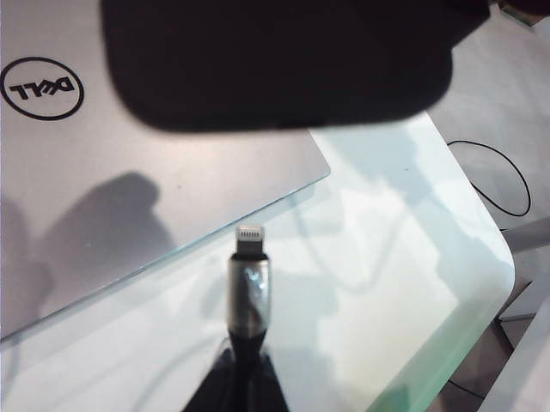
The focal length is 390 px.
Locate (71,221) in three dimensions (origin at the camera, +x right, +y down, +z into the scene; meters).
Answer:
(-0.107, 0.007, 0.199)

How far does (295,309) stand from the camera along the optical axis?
0.267 metres

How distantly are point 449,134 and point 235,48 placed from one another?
68.37 inches

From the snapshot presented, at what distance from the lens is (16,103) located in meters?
0.205

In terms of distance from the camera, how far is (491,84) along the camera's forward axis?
2001 millimetres

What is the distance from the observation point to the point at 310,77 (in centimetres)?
8.1

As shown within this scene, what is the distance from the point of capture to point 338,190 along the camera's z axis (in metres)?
0.328

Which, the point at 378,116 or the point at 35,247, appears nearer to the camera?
the point at 378,116

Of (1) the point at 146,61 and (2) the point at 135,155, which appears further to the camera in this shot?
(2) the point at 135,155

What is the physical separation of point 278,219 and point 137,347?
0.413ft

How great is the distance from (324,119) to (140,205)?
0.160 metres

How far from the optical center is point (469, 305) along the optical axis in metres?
0.362

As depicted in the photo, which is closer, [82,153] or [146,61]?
[146,61]

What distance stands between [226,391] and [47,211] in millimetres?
160

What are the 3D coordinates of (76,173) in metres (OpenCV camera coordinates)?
(-0.109, -0.018, 0.208)

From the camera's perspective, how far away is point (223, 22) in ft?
0.247

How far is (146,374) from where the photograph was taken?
0.679 ft

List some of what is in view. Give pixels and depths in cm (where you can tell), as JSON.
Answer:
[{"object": "flat black slab phone", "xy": [275, 60], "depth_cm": 7.8}, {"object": "thin black charging cable", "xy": [247, 293]}]
